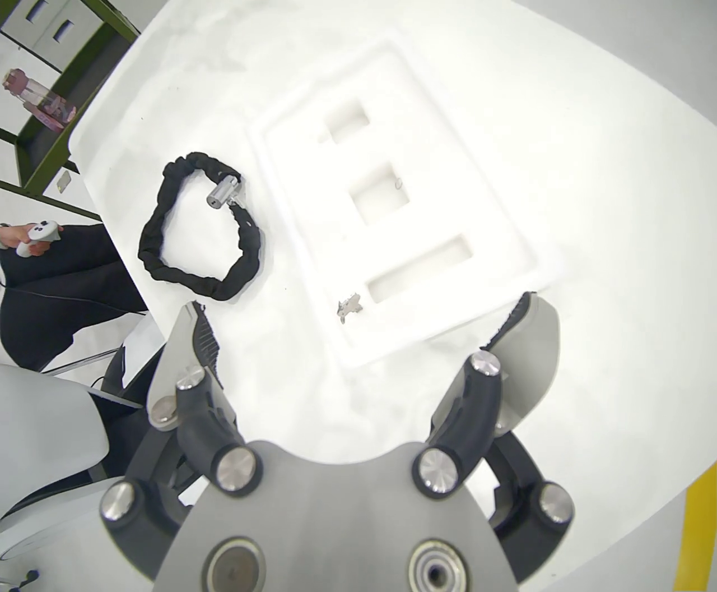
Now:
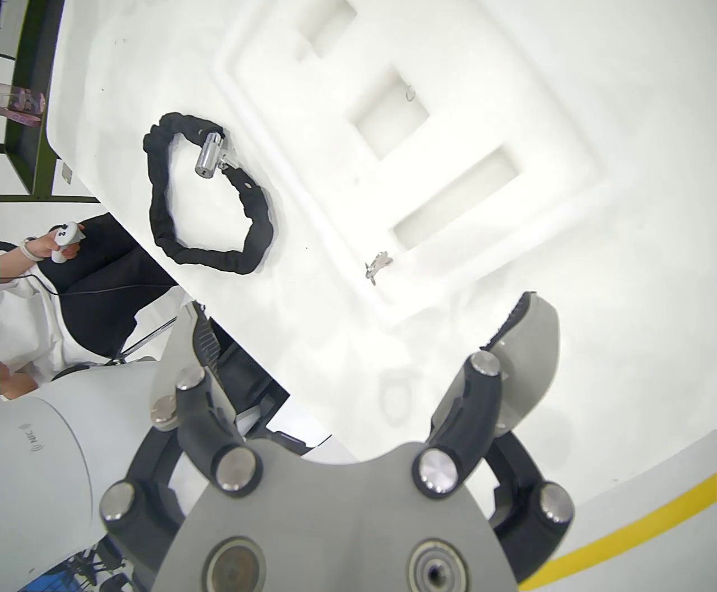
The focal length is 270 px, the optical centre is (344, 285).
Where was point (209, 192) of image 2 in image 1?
[209, 222]
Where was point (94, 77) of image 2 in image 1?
[138, 107]
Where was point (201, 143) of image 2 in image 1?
[218, 181]
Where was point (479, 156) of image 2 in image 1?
[443, 237]
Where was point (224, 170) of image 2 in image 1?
[231, 206]
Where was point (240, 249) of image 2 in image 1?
[221, 277]
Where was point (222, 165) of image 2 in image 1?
[231, 202]
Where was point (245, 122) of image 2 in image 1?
[263, 174]
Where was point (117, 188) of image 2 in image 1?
[120, 201]
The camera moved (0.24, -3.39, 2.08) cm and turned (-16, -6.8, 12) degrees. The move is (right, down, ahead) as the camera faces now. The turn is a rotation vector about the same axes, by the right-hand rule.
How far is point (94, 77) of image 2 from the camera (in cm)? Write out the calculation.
Same point in image 1: (138, 107)
Lens distortion: too large to triangulate
Depth by eye: about 38.3 cm
